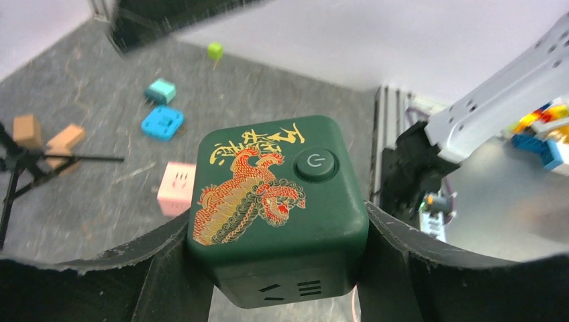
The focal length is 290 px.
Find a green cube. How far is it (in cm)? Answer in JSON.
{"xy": [160, 90], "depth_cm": 54.5}
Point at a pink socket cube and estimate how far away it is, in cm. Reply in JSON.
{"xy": [176, 186], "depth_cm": 39.9}
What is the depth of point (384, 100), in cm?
68.9
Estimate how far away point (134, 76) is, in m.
0.593
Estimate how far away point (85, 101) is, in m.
0.533
